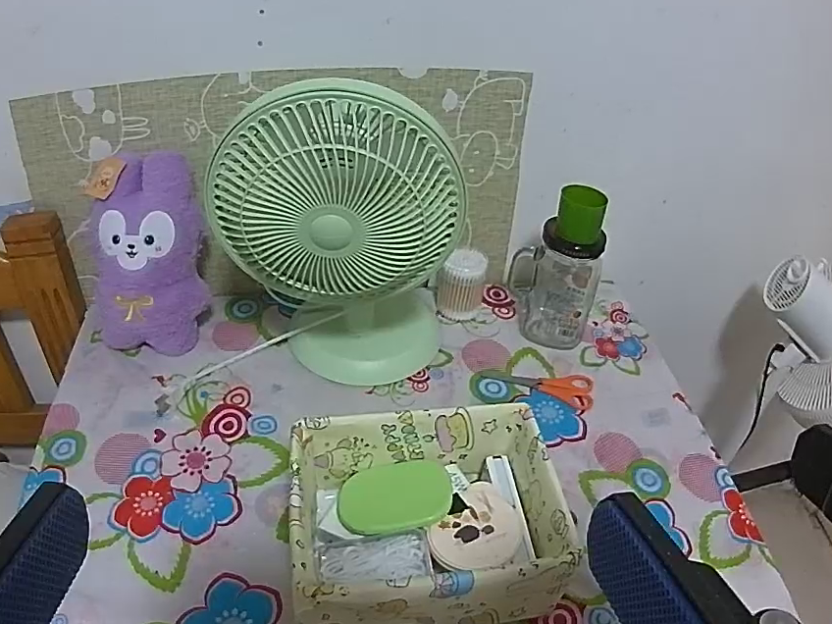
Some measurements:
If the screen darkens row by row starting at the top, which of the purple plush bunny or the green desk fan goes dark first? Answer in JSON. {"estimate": "the green desk fan"}
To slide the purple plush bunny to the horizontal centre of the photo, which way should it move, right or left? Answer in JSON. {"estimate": "right"}
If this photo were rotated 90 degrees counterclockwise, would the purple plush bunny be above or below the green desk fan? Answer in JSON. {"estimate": "below"}
